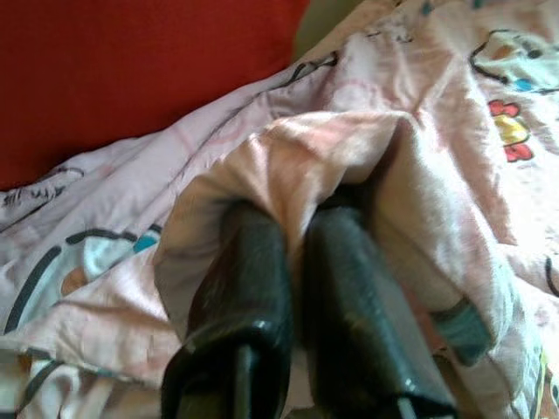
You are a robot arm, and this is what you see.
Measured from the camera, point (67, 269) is 36 centimeters away.
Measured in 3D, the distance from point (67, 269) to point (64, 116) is 17 centimeters.
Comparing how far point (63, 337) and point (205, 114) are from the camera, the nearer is point (63, 337).
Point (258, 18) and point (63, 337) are 45 centimeters apart.
